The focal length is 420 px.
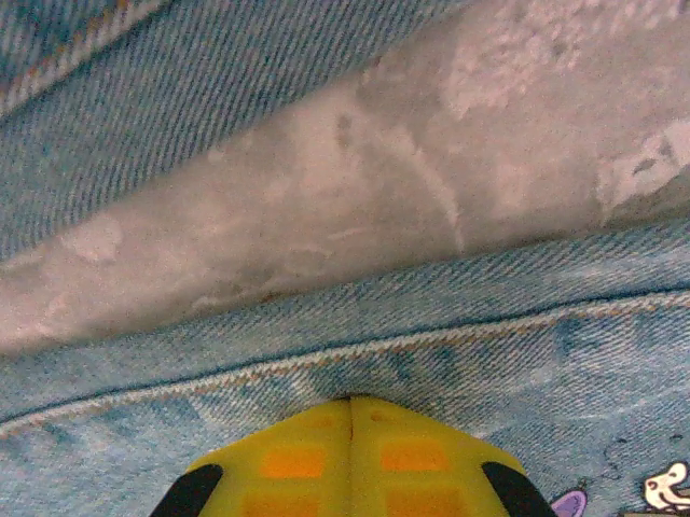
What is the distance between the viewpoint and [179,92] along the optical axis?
0.207 ft

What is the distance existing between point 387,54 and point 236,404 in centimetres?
7.1

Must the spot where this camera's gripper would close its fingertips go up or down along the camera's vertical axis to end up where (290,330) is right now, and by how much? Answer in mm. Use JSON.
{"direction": "up", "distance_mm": 22}

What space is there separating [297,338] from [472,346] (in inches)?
1.34

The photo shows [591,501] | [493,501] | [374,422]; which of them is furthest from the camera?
[591,501]

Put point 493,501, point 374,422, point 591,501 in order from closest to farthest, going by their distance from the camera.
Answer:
point 493,501
point 374,422
point 591,501

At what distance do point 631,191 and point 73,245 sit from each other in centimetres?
9.7

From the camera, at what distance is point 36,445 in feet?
0.307

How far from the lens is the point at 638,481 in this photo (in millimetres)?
101

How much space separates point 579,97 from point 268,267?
5.7cm

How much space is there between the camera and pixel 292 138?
0.066m

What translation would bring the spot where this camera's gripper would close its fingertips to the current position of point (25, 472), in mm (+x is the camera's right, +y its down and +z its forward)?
(-76, 15, 5)

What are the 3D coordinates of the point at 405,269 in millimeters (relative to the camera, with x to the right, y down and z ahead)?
(11, 2, 76)

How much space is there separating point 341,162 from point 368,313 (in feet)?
0.095

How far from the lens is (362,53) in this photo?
61 mm

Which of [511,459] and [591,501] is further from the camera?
[591,501]

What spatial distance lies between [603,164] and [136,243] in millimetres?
80

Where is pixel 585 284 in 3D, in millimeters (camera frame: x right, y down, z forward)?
(44, 5, 77)

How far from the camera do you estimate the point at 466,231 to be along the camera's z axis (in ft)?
0.239

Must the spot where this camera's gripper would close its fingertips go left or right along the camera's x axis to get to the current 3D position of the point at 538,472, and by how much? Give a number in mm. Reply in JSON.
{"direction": "right", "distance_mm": 44}

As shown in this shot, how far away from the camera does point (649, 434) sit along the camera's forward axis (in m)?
0.094

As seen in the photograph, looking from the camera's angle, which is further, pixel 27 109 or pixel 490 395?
pixel 490 395

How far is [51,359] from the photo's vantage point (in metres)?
0.085

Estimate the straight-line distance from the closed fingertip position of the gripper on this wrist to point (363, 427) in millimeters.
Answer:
19

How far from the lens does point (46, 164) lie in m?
0.068

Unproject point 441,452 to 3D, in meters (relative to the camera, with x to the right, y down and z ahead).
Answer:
(0.015, 0.031, 0.067)

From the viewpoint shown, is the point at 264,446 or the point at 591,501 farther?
the point at 591,501
